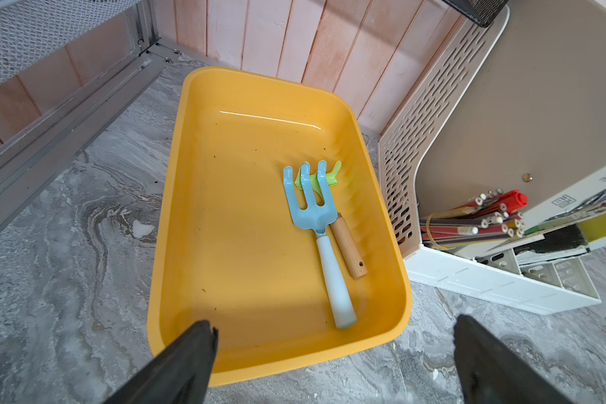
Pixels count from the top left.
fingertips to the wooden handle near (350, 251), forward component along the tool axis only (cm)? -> 19.6 centimeters
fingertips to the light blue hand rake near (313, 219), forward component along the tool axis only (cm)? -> 22.5 centimeters
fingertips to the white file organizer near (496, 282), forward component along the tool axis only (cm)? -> 18.4 centimeters
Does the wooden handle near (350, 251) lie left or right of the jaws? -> Right
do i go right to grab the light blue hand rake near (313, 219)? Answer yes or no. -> No
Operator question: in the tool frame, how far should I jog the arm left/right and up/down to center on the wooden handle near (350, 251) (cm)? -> 2.3 centimeters right, then 13.3 centimeters down
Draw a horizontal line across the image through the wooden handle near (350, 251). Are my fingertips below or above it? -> Below
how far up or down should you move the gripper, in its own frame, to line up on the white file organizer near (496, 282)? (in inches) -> 6.8 inches down
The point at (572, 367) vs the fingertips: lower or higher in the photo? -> Lower
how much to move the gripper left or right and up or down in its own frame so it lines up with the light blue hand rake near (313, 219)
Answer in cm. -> 2.7 centimeters left, then 10.5 centimeters down
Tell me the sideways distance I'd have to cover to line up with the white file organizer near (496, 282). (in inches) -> 8.7 inches right
